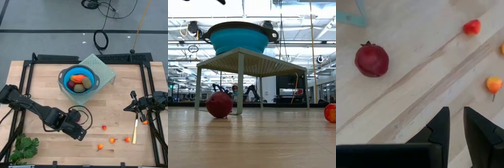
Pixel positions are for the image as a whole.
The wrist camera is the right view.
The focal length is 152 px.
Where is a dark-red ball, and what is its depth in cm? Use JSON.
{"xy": [371, 59], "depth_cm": 21.4}
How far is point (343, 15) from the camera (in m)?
0.236
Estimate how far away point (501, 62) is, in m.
0.337
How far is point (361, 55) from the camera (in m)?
0.213
